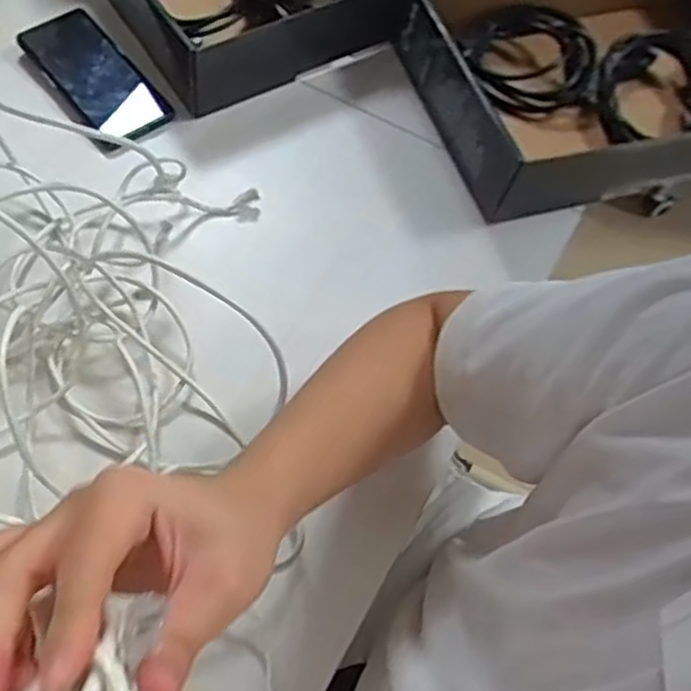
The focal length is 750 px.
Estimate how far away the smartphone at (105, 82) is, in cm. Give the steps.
Edge pixels: (46, 21), (146, 135)
Real size across the line of sight ≈ 14.5 cm
Apparent size = √((146 - 46)² + (135 - 21)²) = 152 px
Distance = focal length · real size / apparent size = 750 · 14.5 / 152 = 71.5 cm
